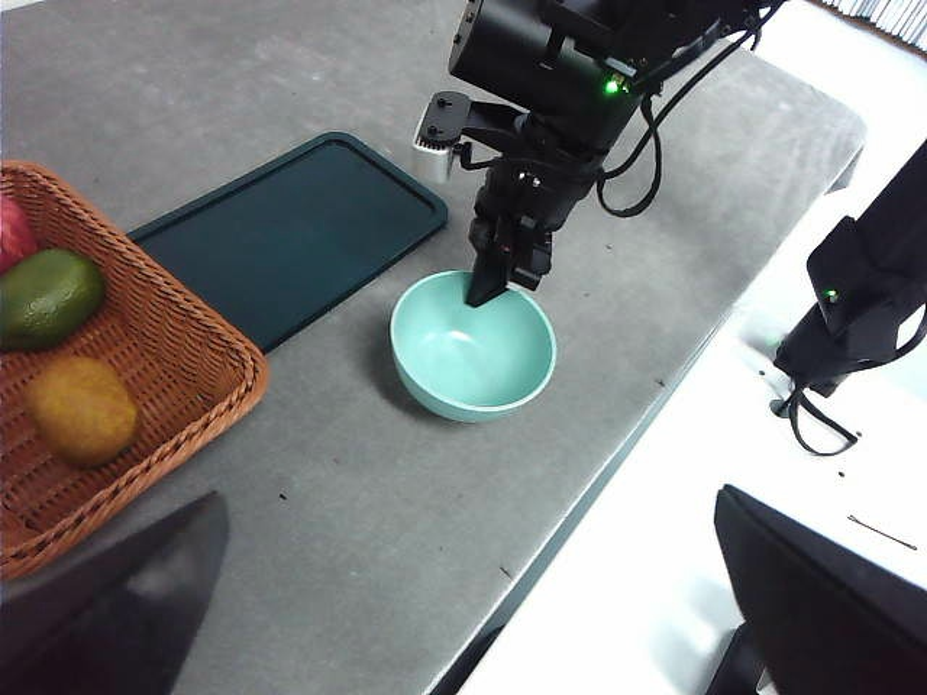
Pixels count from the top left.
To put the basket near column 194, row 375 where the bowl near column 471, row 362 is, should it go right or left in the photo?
right
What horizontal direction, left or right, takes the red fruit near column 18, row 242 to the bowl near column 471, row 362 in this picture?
right
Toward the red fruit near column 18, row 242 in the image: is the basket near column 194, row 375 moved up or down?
up
